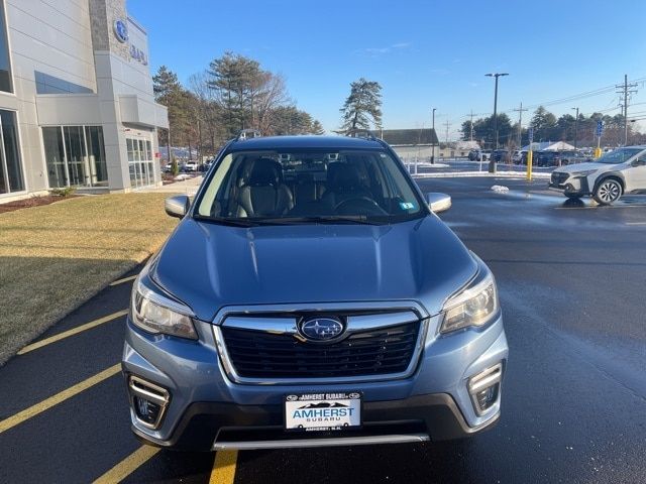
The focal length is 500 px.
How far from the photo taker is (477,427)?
242 centimetres

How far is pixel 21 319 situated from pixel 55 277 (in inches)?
70.3

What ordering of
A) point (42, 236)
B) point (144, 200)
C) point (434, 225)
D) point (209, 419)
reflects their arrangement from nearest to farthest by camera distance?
point (209, 419) < point (434, 225) < point (42, 236) < point (144, 200)

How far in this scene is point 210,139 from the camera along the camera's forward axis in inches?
2554

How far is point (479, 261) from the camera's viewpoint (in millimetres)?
2965

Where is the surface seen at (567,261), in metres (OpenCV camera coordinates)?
(3.81, 0.31, 7.86)

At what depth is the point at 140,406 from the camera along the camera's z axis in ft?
8.02

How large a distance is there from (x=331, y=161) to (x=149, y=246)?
5.91 m

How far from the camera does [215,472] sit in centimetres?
274

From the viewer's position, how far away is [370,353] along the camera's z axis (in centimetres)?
230

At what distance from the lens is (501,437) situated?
9.97 ft

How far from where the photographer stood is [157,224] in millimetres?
12055

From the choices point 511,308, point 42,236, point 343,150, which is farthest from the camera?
point 42,236

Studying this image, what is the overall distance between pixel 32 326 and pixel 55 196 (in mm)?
18237

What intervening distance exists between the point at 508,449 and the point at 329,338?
4.76 feet

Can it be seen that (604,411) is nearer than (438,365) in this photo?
No

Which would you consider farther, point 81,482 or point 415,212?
point 415,212

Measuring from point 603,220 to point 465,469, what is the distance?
38.2ft

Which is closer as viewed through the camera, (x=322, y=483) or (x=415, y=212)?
(x=322, y=483)

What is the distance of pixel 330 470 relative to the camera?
9.04 feet

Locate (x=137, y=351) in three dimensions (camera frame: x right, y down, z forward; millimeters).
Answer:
(-896, 530, 2441)

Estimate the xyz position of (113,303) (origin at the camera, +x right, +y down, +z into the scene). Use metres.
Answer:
(-2.45, 0.71, 5.89)

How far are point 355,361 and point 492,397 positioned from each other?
0.75 m
